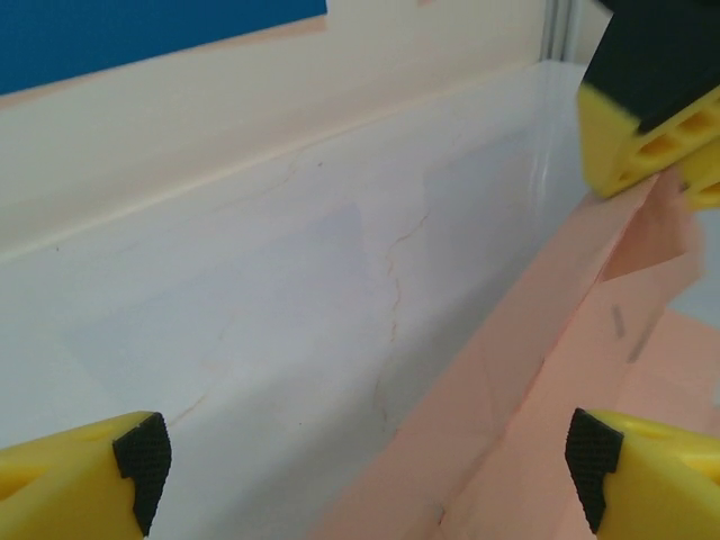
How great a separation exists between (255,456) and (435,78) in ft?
1.854

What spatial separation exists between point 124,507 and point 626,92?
6.84 inches

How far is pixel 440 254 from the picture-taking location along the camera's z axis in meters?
0.334

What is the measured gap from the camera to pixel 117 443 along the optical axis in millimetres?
77

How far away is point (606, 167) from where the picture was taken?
0.155 metres

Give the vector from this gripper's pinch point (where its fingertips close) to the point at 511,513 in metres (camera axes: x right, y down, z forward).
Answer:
(0.061, 0.066, 0.088)

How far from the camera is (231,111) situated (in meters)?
0.494

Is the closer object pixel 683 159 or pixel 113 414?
pixel 683 159

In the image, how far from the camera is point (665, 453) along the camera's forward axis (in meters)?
0.070

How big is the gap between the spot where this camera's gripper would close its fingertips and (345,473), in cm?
13.5

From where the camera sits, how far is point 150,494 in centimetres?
8.8

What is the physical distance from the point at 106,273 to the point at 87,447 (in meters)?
0.345

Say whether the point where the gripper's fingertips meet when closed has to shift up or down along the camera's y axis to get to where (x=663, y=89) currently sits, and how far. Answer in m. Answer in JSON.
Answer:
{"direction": "up", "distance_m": 0.088}

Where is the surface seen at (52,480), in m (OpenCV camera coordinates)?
(-0.045, 0.031, 0.064)

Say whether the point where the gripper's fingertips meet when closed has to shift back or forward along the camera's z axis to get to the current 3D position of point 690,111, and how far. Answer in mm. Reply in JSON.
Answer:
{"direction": "forward", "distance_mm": 35}

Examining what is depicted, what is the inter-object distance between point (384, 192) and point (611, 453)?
355 millimetres

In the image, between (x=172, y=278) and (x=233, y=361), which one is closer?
(x=233, y=361)

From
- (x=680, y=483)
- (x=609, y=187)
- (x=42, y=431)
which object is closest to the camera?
(x=680, y=483)

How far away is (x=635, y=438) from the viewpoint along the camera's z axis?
75 millimetres

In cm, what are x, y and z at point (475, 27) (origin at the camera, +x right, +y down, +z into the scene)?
(16.2, -34.3, 62.2)

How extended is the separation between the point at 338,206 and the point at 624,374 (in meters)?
0.265

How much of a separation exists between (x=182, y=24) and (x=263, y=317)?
0.321m

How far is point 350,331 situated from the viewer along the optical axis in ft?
0.934

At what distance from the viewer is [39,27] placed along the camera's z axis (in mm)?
377

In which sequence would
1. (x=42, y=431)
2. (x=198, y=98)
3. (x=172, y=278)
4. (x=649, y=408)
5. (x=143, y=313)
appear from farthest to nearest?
(x=198, y=98) → (x=172, y=278) → (x=143, y=313) → (x=42, y=431) → (x=649, y=408)

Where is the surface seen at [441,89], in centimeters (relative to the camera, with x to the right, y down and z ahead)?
(11.6, -25.9, 63.4)

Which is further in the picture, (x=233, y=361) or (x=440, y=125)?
(x=440, y=125)
